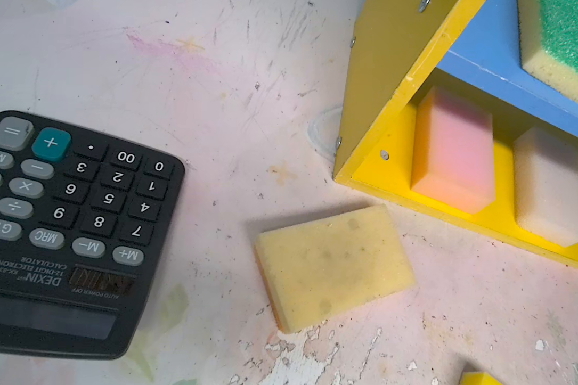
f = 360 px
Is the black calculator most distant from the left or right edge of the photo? right
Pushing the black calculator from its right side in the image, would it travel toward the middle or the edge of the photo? the edge
